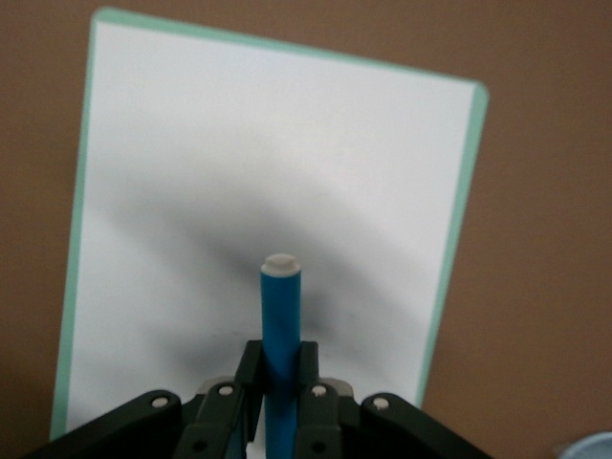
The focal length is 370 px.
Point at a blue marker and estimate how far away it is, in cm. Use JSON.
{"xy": [281, 270], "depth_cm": 14.6}
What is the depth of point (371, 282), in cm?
22.2
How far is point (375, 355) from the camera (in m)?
0.228
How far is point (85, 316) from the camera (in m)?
0.216
